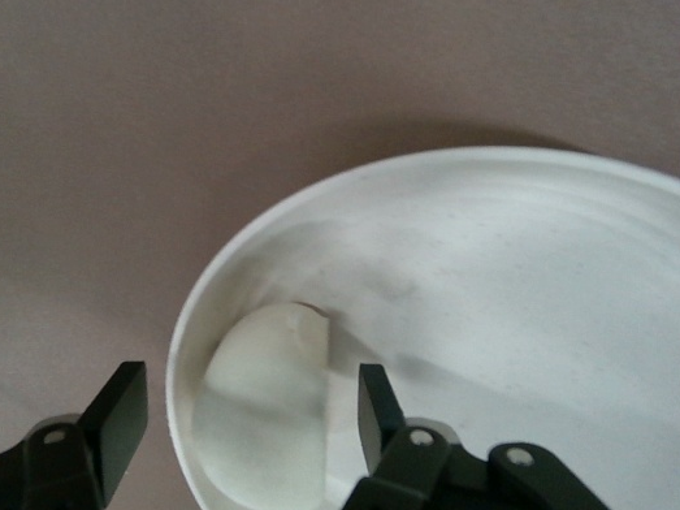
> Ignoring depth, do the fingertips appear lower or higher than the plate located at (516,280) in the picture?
lower
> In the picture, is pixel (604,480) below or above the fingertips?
below
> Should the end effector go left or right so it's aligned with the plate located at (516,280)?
right
